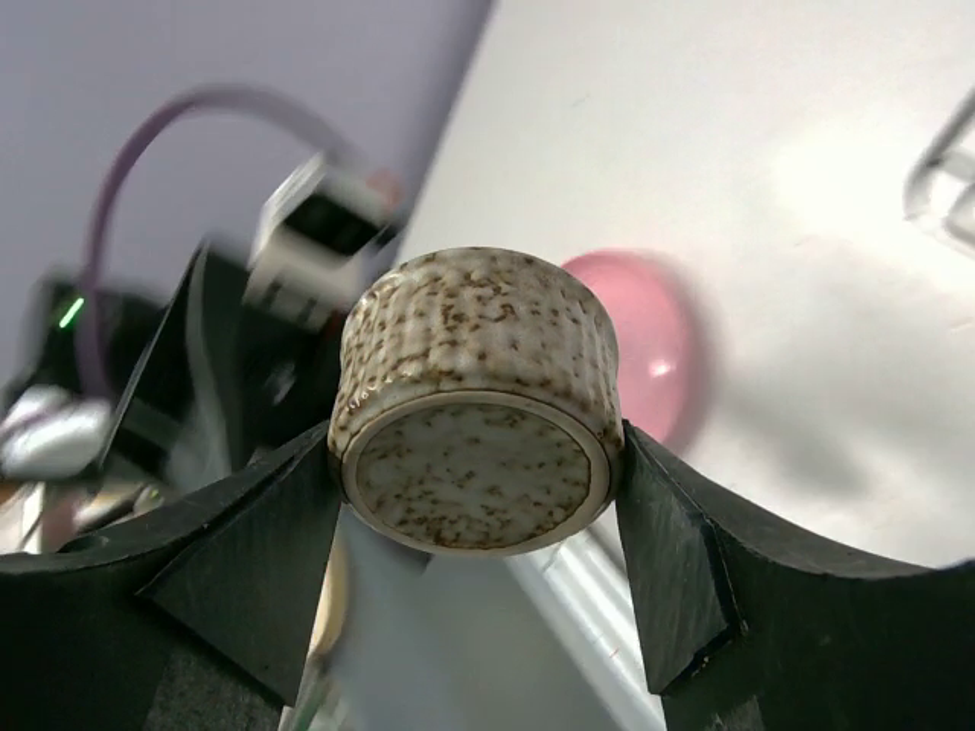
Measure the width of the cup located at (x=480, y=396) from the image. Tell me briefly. 0.059 metres or so.
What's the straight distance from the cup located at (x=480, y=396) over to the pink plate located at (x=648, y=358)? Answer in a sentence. I'd say 0.406 metres.
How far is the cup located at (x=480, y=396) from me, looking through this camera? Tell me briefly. 0.111 metres, roughly.
